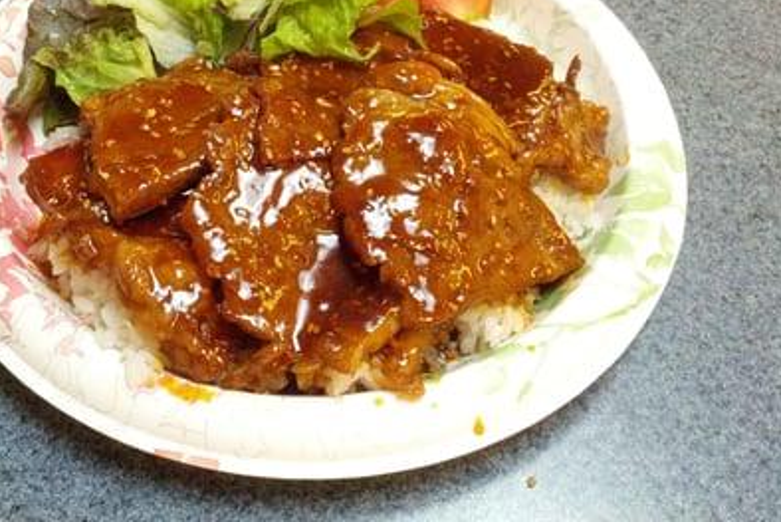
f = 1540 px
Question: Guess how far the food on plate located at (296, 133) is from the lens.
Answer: 20.3 inches or so.

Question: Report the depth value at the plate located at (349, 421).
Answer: 18.7 inches.

